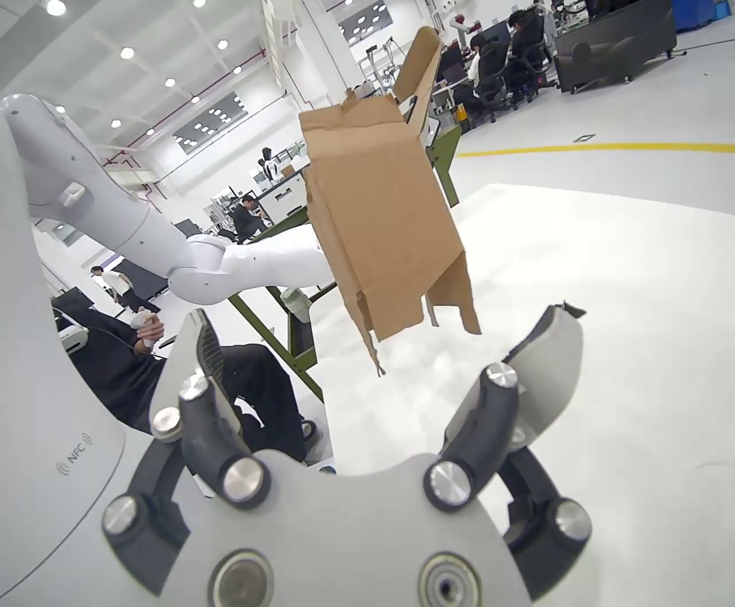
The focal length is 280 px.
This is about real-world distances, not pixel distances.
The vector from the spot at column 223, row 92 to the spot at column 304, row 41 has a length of two hundred thirteen centimetres.
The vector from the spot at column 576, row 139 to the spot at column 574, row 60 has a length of one hundred ninety-two centimetres.
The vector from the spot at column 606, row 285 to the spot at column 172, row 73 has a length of seven hundred six centimetres.
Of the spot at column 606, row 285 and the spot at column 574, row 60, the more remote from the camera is the spot at column 574, row 60.
